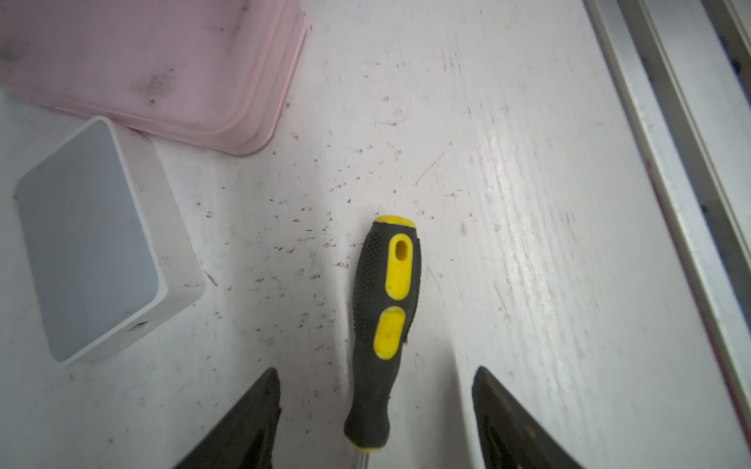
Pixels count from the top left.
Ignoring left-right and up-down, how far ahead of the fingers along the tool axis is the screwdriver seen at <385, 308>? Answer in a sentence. Measured along the approach axis, the fingertips are short of the screwdriver seen at <385, 308> by 13mm.
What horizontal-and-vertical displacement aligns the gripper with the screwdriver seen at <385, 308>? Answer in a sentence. The lateral and vertical move bringing the gripper in line with the screwdriver seen at <385, 308> is 4mm to the right and 19mm up.
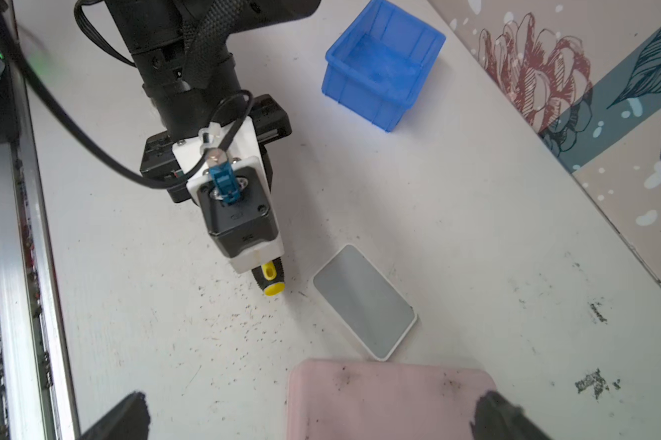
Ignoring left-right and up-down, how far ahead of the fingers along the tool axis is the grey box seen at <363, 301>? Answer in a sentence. Measured along the approach axis, the fingertips are short of the grey box by 207mm.
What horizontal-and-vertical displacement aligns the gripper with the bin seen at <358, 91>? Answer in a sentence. The lateral and vertical move bringing the gripper in line with the bin is 59mm to the right and 29mm up.
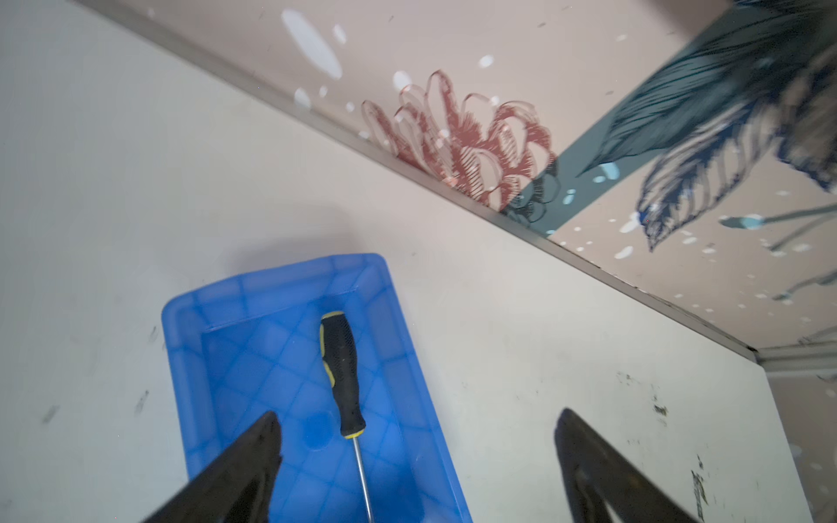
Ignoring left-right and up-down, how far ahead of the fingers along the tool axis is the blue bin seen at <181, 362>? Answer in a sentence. Measured along the approach axis, the fingertips are short of the blue bin seen at <181, 362> by 50mm.
